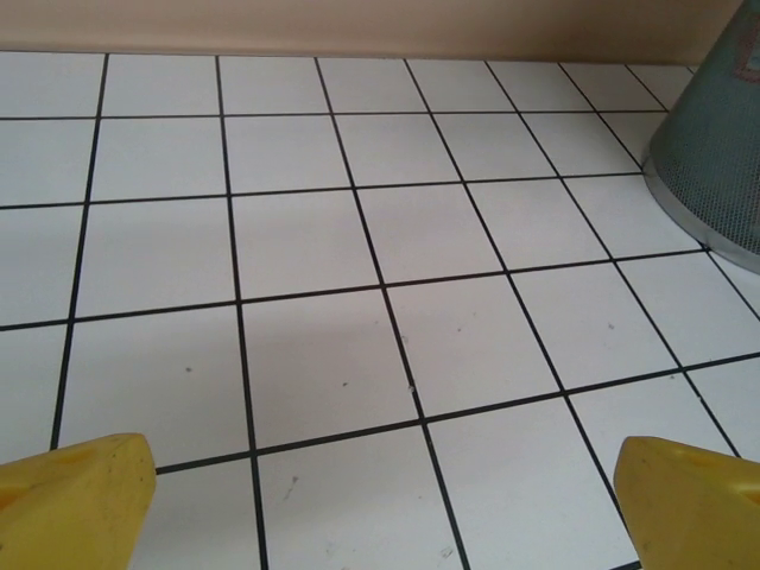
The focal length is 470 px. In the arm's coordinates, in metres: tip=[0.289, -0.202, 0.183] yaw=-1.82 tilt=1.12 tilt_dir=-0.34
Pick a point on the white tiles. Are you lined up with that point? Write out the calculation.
White tiles: at (297, 356)
Where the gripper would land if lowered straight down: (319, 566)
Error right in the picture: about -0.023 m
Error up in the picture: about 0.114 m
Picture right, in the arm's axes = (cos(yaw), sin(yaw)) = (cos(-1.82), sin(-1.82)) = (-0.247, -0.969)
Picture up, in the arm's axes = (-sin(yaw), cos(yaw)) = (0.969, -0.247)
Move = error right * picture right + error up * picture up = -0.023 * (-0.247, -0.969) + 0.114 * (0.969, -0.247) = (0.116, -0.006) m
Target = tip + move = (0.289, -0.202) + (0.116, -0.006) = (0.405, -0.208) m
Distance to move = sqrt(0.116^2 + (-0.006)^2) = 0.116 m
Lined up (within 0.02 m)? 0.116 >= 0.02, so no
